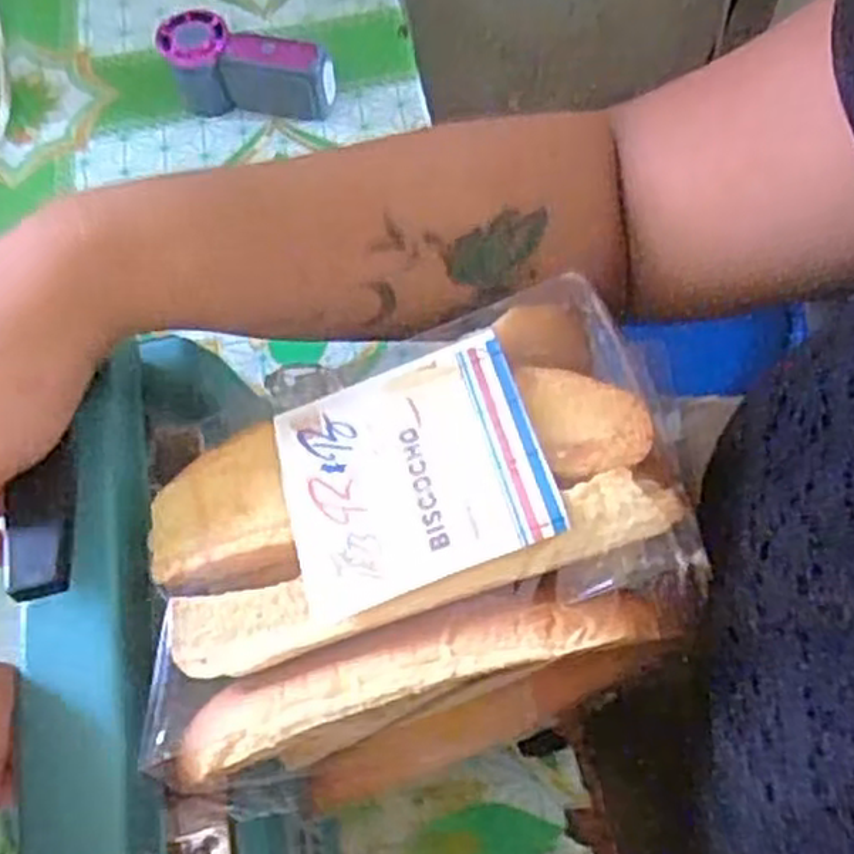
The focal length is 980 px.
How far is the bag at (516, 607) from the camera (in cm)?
27.8
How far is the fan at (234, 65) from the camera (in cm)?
53.9
